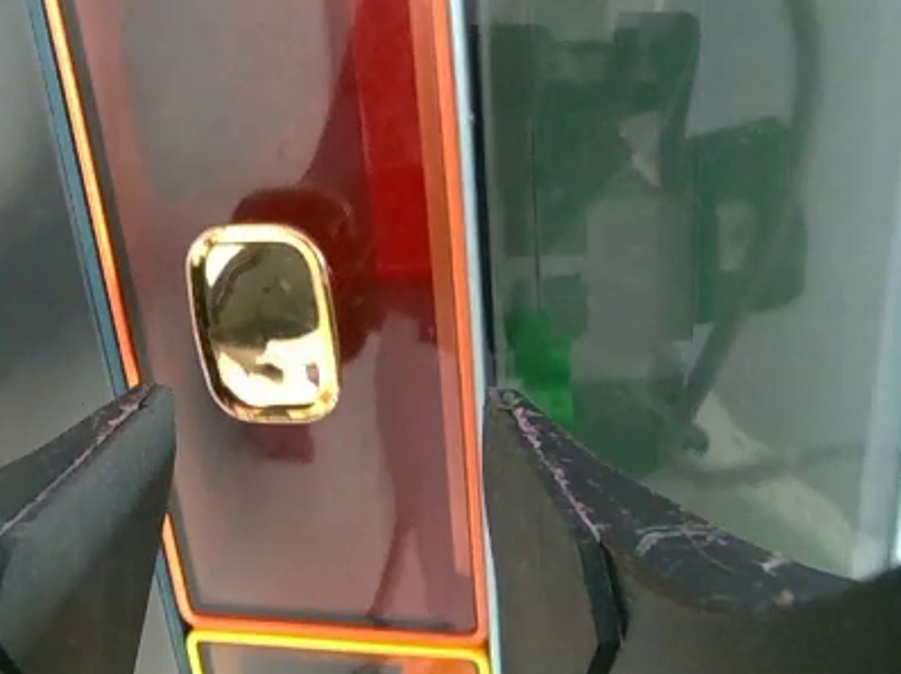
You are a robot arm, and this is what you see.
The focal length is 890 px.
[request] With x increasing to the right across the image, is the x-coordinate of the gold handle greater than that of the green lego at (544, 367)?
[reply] no
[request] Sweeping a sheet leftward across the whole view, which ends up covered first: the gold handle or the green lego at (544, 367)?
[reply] the green lego
